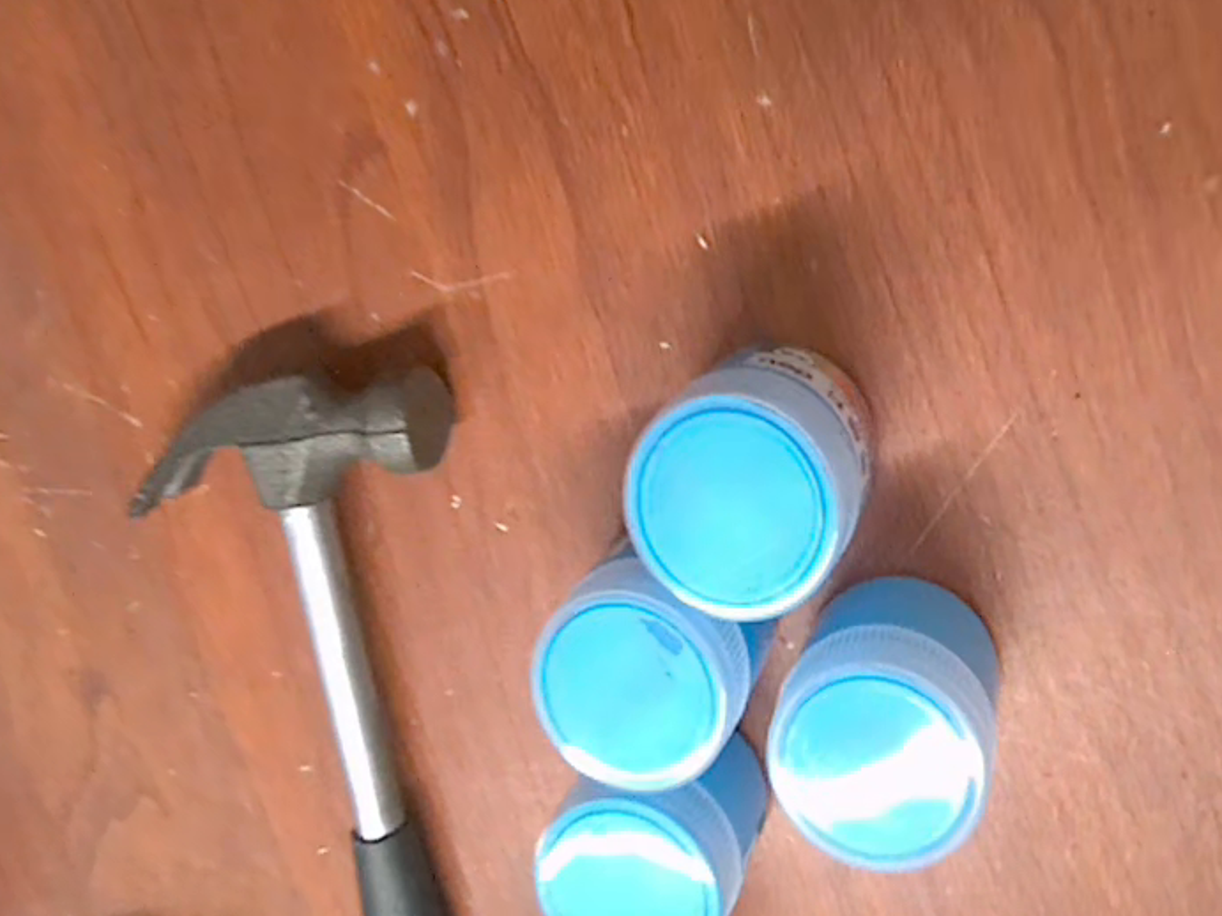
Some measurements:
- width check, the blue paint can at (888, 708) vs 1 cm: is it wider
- yes
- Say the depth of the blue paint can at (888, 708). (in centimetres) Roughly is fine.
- 17 cm
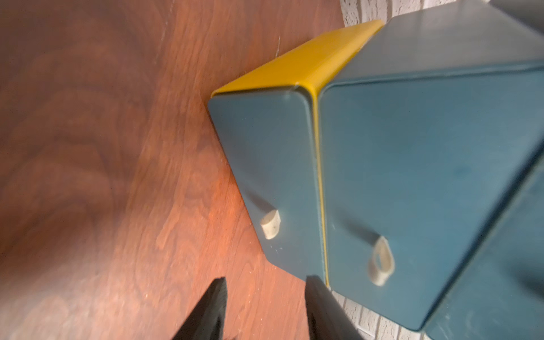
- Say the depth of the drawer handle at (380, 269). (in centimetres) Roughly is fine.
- 10 cm
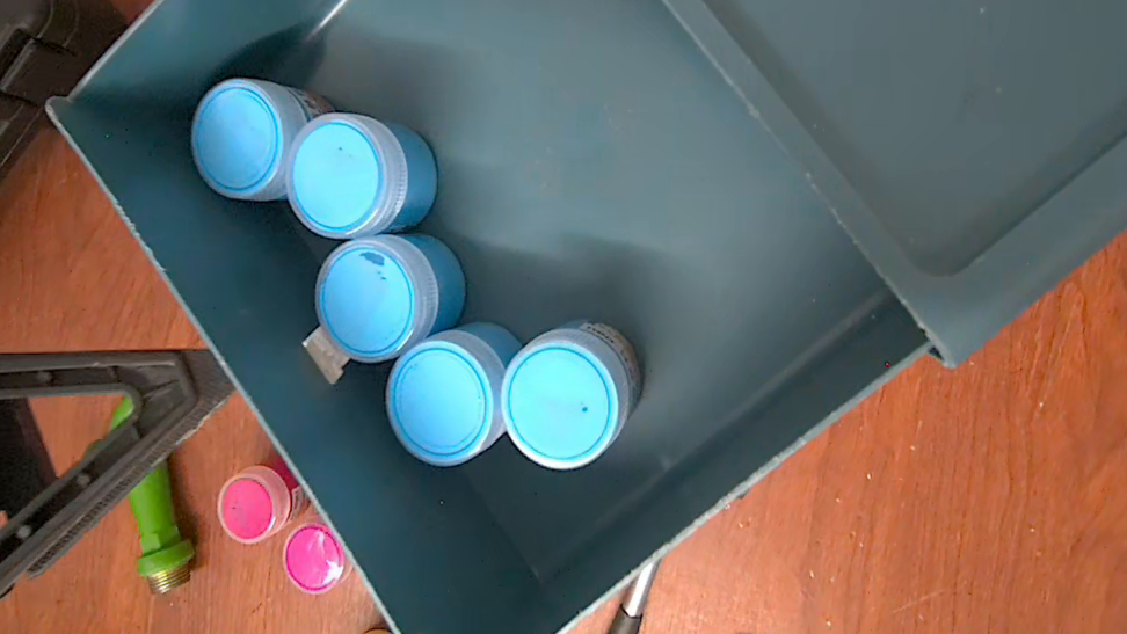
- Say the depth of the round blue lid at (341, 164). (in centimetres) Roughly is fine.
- 26 cm
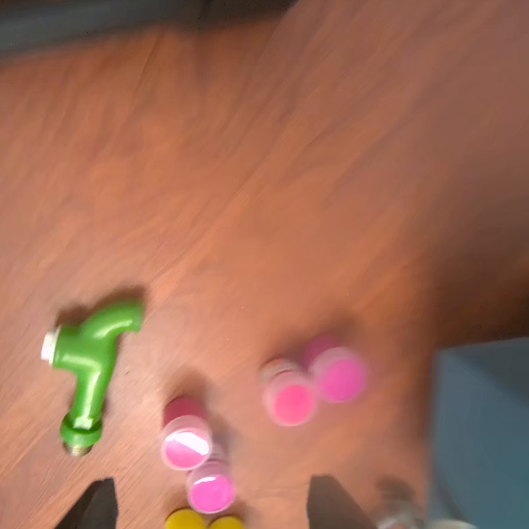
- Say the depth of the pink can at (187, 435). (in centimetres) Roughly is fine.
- 22 cm
